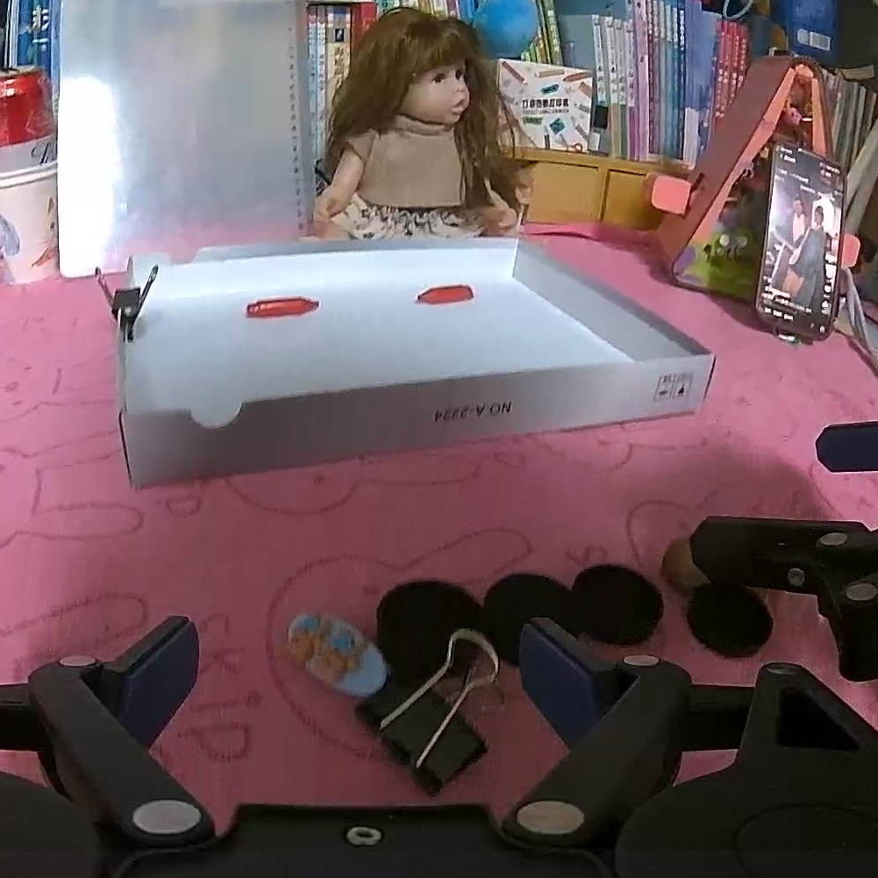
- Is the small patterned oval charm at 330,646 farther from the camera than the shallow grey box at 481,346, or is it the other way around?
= shallow grey box
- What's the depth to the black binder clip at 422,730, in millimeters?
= 165
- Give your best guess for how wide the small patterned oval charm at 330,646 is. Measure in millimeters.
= 19
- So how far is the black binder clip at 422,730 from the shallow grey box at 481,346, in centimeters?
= 27
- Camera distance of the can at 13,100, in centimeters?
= 39
